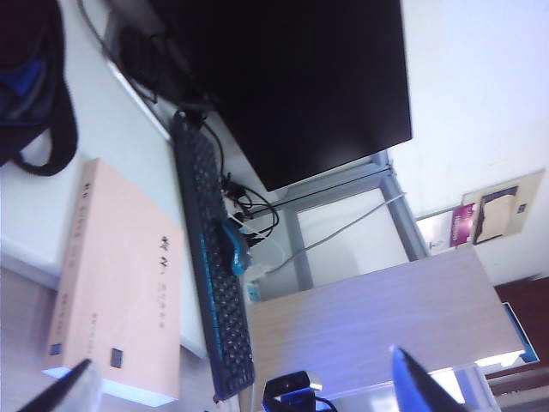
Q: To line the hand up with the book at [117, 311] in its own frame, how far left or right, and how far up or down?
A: 0.141 meters to the left, 0.173 meters down
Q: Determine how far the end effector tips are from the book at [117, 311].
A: approx. 0.297 meters
